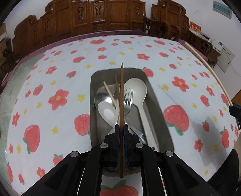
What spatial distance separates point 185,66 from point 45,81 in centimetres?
58.7

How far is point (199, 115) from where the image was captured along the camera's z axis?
0.684 ft

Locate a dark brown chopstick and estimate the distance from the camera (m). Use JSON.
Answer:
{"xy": [121, 96], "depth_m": 0.159}

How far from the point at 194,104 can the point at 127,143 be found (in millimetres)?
270

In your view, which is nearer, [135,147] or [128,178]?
[135,147]

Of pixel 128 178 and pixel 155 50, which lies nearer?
pixel 128 178

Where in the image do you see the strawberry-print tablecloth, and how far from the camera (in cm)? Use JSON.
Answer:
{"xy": [59, 74], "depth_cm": 28.8}

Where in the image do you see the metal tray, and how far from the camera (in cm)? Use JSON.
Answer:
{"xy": [159, 109], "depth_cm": 16.4}

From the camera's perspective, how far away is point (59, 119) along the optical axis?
193mm

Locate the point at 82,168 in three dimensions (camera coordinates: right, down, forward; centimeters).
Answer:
(-3.3, 5.9, 6.0)

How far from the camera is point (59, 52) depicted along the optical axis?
1.327 feet

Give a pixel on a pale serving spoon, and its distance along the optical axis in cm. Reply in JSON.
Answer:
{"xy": [137, 90], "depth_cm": 22.0}

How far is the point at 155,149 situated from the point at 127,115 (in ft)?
0.31

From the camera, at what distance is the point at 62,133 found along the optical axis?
0.567ft

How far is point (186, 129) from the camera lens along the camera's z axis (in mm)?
186

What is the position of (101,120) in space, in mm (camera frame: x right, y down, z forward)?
(-39, 47, 195)

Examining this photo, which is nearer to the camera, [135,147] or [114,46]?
[135,147]

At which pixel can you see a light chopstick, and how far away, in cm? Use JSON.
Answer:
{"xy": [109, 94], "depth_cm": 21.3}

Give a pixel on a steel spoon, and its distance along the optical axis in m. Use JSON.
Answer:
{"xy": [101, 98], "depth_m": 0.200}

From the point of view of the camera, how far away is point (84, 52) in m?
0.38

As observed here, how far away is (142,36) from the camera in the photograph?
0.55 m

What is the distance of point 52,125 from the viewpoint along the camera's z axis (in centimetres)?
18.1

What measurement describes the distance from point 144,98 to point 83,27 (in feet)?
3.96
